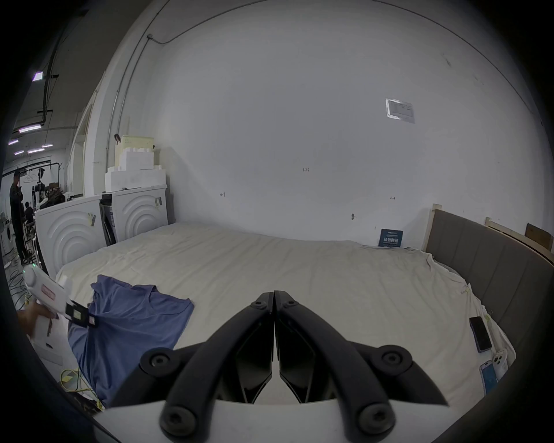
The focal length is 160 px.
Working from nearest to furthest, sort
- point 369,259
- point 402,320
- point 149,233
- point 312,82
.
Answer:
point 402,320 < point 369,259 < point 312,82 < point 149,233

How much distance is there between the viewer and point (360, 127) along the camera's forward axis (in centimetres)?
87.1

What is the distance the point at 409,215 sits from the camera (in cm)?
90.3

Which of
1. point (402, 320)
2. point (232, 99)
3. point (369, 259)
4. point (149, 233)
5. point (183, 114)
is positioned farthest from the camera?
point (183, 114)

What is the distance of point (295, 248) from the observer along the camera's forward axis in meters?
0.92

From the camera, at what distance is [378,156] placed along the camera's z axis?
2.908 ft

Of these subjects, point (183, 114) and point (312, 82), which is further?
point (183, 114)

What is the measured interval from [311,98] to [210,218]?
1233 mm

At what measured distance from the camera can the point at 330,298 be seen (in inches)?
19.76

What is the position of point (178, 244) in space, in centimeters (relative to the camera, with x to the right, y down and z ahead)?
(-58.6, 13.2, 85.8)

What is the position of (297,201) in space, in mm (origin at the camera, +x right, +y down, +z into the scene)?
(141, -140, 1105)

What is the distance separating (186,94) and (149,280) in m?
1.68

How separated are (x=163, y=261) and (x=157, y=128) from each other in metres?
1.64

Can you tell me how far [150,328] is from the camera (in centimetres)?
30.1

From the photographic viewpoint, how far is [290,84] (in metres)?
0.91

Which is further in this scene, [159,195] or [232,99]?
[159,195]

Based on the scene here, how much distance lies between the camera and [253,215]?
1.22m

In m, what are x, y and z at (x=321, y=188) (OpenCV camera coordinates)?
(0.292, -0.220, 1.043)

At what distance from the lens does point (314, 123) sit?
946 millimetres

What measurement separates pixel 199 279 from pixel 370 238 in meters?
1.05

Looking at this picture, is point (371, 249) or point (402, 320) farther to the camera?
point (371, 249)

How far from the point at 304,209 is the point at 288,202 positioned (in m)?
0.12

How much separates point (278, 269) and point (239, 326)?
0.64 metres
